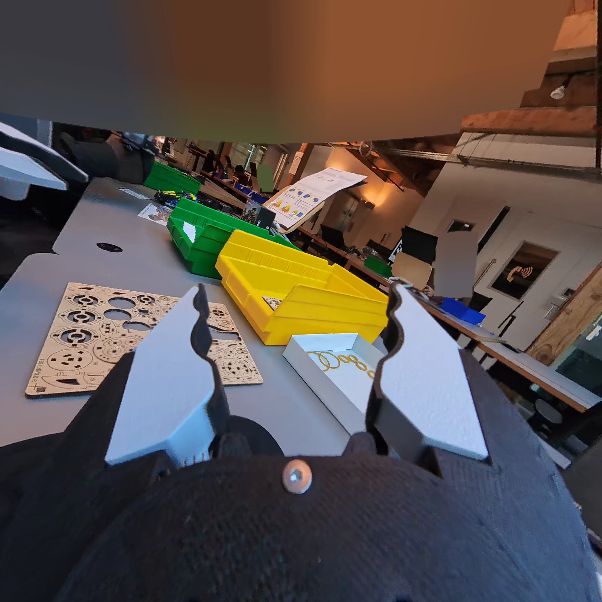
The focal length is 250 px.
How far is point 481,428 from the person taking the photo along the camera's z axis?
0.205 ft

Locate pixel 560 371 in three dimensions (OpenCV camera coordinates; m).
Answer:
(2.982, 0.814, 2.906)

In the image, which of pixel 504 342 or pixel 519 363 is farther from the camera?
pixel 504 342

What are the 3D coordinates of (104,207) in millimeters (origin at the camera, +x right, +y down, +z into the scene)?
(-465, -221, 596)

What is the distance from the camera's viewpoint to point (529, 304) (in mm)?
3681

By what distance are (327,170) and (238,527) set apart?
55.75 inches

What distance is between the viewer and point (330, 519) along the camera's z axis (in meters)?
0.045

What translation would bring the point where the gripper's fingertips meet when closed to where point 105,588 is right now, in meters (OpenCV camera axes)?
(-0.028, 0.056, -0.115)

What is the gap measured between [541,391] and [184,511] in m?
1.984

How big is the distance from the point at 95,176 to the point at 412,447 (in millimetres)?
868

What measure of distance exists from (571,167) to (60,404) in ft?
16.936

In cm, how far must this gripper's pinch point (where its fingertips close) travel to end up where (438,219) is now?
555.4

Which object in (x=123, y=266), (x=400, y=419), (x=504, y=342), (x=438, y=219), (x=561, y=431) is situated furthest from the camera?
(x=438, y=219)

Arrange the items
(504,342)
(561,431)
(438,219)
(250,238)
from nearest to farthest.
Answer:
(250,238) → (561,431) → (504,342) → (438,219)

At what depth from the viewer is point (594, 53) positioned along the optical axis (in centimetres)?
217.2

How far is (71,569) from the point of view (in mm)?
42

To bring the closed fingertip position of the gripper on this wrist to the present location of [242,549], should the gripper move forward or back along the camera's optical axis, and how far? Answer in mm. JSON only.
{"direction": "back", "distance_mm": 112}

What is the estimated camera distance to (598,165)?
3168 mm

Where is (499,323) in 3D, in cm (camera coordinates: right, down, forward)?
(307.6, 34.3, 392.3)

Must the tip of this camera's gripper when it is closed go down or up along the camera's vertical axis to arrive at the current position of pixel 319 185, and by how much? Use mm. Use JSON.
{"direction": "up", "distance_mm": 518}

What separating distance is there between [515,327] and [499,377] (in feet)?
10.106

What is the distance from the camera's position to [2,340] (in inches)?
7.57

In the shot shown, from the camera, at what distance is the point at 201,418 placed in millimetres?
67

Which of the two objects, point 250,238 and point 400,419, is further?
point 250,238

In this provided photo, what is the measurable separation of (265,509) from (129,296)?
33.3cm

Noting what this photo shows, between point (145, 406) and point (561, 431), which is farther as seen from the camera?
point (561, 431)

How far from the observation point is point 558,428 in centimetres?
96.8
